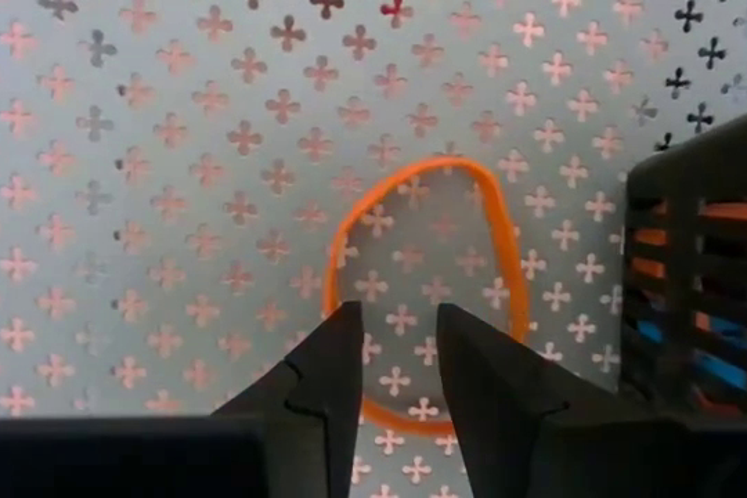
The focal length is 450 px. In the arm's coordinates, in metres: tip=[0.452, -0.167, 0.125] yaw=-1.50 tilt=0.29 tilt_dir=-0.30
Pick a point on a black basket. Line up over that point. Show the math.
Black basket: at (710, 334)
Where the gripper would land: (399, 315)
Offset right in the picture ≈ 0.052 m
Offset up in the picture ≈ 0.005 m, ignoring height (the point only appears below the landing spot because of the viewpoint)
Picture right, in the arm's axes = (cos(yaw), sin(yaw)) = (cos(-1.50), sin(-1.50)) = (0.071, -0.997)
Picture up, in the arm's axes = (-sin(yaw), cos(yaw)) = (0.997, 0.071)
Move = offset right · picture right + offset up · picture up = 0.052 · (0.071, -0.997) + 0.005 · (0.997, 0.071) = (0.009, -0.051) m
Target = tip + move = (0.452, -0.167) + (0.009, -0.051) = (0.461, -0.218) m
Length of the move = √(0.009² + (-0.051)²) = 0.052 m
Lined up already (within 0.02 m)? 0.052 ≥ 0.02, so no
